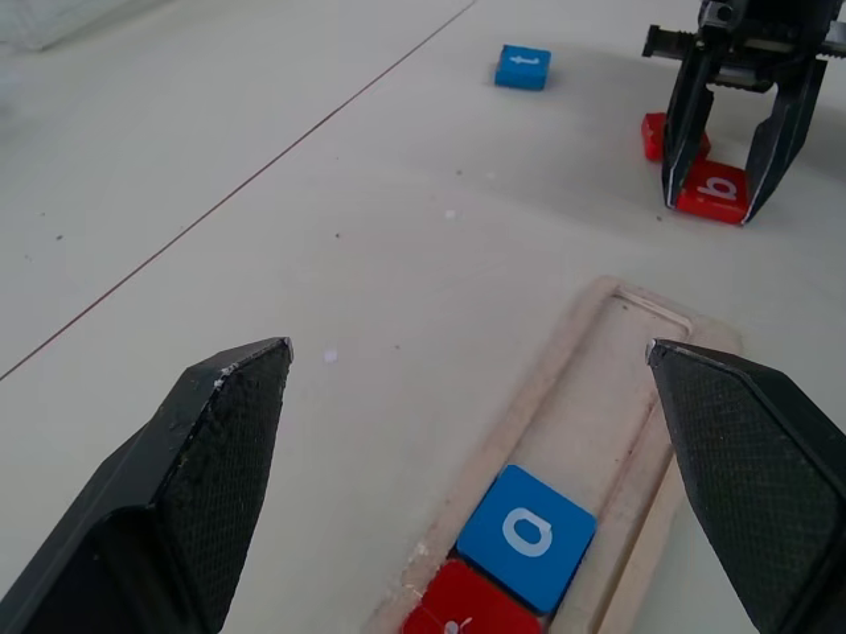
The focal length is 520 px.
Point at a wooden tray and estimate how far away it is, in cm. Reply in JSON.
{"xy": [583, 425], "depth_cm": 17.1}
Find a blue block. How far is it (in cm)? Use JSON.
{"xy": [526, 535], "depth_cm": 14.7}
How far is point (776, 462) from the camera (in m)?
0.066
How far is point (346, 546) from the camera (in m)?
0.149
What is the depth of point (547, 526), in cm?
14.8
